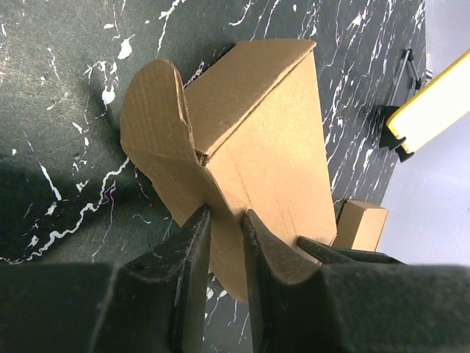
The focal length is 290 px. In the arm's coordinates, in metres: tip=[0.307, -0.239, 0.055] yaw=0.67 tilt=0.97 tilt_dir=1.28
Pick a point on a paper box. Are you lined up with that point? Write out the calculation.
Paper box: pixel (257, 140)
Spot straight below the gripper: (226, 215)
Gap right in the picture: about 0.010 m
Gap up in the picture: about 0.040 m
Picture right, in the arm's axes = (cos(yaw), sin(yaw)) = (cos(0.67), sin(0.67)) = (0.784, 0.621)
Picture up, in the arm's axes = (-sin(yaw), cos(yaw)) = (-0.621, 0.784)
Move = gap right * picture right + gap up * picture up = 0.010 * (0.784, 0.621) + 0.040 * (-0.621, 0.784) = (-0.017, 0.038) m
Goal = tip + move = (0.307, -0.239) + (-0.017, 0.038) = (0.290, -0.201) m
Distance to move = sqrt((-0.017)^2 + 0.038^2) = 0.042 m
Lined up (within 0.02 m)? 0.042 >= 0.02, so no
